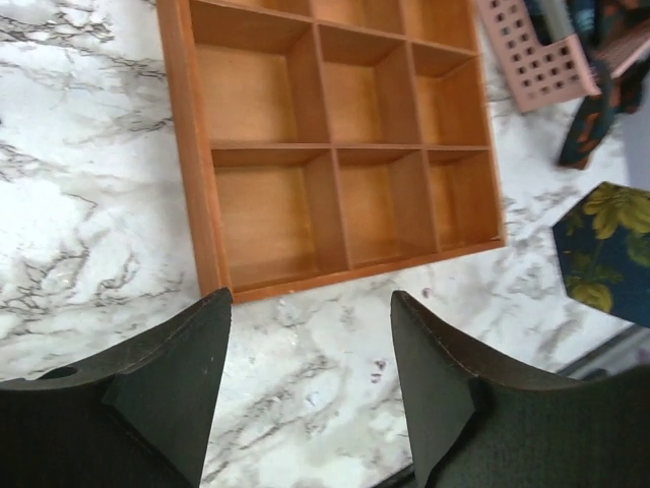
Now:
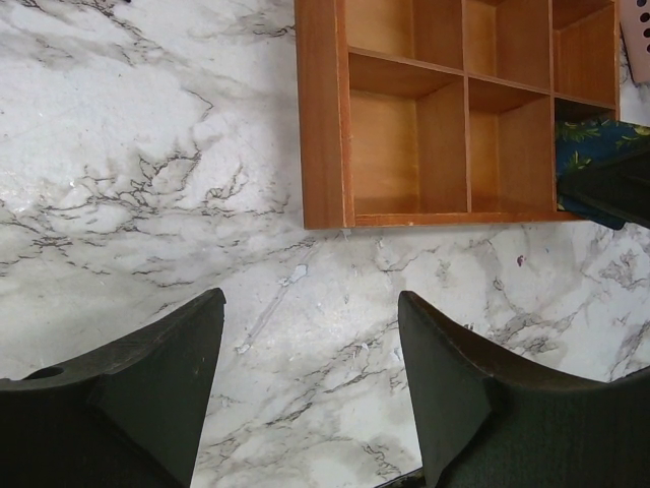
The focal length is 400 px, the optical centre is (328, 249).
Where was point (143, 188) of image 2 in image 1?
[32, 292]
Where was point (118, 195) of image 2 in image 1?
[6, 303]
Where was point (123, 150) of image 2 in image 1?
[7, 261]
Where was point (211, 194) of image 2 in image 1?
[103, 286]
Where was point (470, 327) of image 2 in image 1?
[382, 363]
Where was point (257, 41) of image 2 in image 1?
[135, 137]
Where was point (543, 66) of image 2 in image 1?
[414, 123]
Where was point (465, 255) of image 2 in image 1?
[369, 297]
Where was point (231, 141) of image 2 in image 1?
[118, 234]
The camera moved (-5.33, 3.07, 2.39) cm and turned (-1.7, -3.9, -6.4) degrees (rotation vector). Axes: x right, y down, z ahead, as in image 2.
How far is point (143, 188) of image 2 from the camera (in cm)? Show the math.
Same point in image 1: (32, 292)
Lens distortion: small
Without the rotation = (32, 292) rotated by (1.7, 3.9, 6.4) degrees = (70, 248)
Parallax in x = 70 − 143 = -73 px
Pixels from centre = 70 − 328 = -258 px
Depth = (focal length × move right − pixels from centre × move ahead) / parallax = (400 × (-5.33) − (-258) × 2.39) / (-73) = (-2132 − (-616.62)) / (-73) = -1515.38 / (-73) = 20.8 cm
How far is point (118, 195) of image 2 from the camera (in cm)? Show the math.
Same point in image 1: (6, 303)
Lens distortion: small
Without the rotation = (6, 303) rotated by (1.7, 3.9, 6.4) degrees = (46, 256)
Parallax in x = 46 − 118 = -72 px
Pixels from centre = 46 − 328 = -282 px
Depth = (focal length × move right − pixels from centre × move ahead) / parallax = (400 × (-5.33) − (-282) × 2.39) / (-72) = (-2132 − (-673.98)) / (-72) = -1458.02 / (-72) = 20.3 cm
